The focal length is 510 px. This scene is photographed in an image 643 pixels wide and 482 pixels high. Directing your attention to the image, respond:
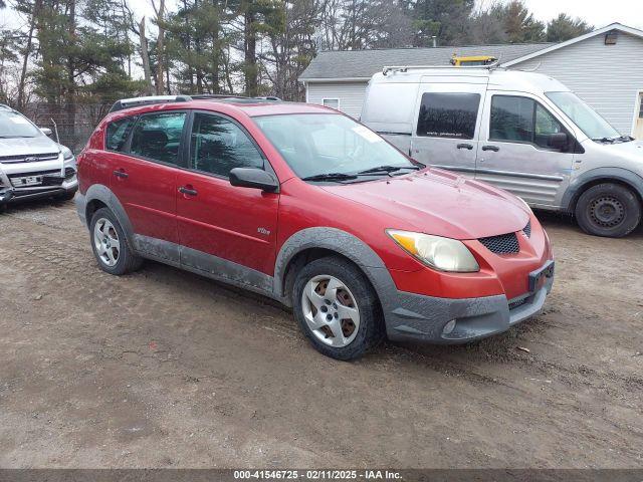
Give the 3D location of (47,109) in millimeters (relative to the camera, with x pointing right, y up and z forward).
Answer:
(-9720, 4655, 18266)

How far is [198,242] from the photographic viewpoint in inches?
171

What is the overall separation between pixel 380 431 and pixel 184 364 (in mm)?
1490

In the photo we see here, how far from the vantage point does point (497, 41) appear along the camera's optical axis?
3969 cm

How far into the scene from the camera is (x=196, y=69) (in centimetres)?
2477

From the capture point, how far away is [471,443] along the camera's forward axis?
2.76 m

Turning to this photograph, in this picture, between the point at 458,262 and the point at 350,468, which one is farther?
the point at 458,262

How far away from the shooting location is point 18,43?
22453 millimetres

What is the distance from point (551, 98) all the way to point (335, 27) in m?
30.8

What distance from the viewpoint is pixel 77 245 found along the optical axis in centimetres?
647

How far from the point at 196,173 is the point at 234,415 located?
2.11m

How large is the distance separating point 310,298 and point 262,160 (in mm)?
1125

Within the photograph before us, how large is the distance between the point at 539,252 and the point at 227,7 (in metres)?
25.3

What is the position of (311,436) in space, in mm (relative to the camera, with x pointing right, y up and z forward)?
(-52, -1070, 2816)

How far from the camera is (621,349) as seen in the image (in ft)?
12.3

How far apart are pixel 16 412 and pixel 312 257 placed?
2.07 m

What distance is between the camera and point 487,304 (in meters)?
3.17

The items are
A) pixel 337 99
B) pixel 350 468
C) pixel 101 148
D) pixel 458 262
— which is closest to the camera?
pixel 350 468

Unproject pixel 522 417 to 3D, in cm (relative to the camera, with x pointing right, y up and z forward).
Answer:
(117, -102, 298)

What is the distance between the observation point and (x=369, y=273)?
3268mm

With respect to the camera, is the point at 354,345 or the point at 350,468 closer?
the point at 350,468

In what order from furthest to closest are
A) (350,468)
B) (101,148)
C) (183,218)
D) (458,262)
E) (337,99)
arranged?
1. (337,99)
2. (101,148)
3. (183,218)
4. (458,262)
5. (350,468)

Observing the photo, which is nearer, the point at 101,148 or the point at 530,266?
the point at 530,266
